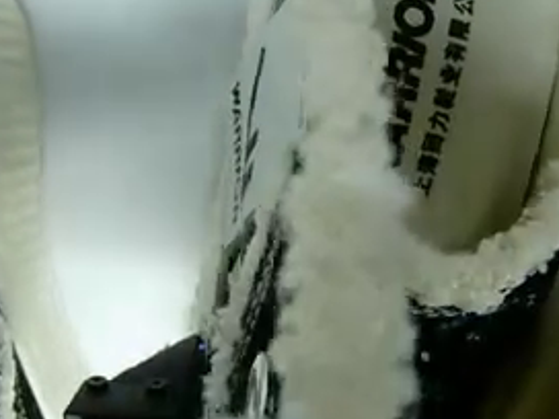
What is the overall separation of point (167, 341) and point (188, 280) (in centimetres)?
2.4

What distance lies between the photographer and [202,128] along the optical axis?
0.114 metres

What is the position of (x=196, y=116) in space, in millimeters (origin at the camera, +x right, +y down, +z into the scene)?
(-22, -25, 113)

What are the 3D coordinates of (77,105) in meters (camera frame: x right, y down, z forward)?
(-0.055, -0.028, 0.107)

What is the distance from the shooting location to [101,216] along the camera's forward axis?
0.117 meters

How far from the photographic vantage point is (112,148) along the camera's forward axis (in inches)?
4.42

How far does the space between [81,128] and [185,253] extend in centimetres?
4.7

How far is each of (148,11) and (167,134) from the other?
34mm

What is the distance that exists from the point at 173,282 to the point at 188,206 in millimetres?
24

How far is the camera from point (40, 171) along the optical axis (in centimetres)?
11.0

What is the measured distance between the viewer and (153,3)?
0.102 m

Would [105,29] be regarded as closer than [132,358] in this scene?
Yes

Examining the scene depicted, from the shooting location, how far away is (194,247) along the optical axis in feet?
0.406

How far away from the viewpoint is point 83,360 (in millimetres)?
130

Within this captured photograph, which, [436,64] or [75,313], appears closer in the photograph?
[436,64]

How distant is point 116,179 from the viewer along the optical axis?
11.5 cm

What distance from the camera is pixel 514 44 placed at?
8.5cm

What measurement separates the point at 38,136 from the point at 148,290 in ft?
0.185

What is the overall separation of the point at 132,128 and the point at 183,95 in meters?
0.017

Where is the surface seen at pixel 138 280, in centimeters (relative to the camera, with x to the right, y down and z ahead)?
(-4.2, 2.2, 12.5)
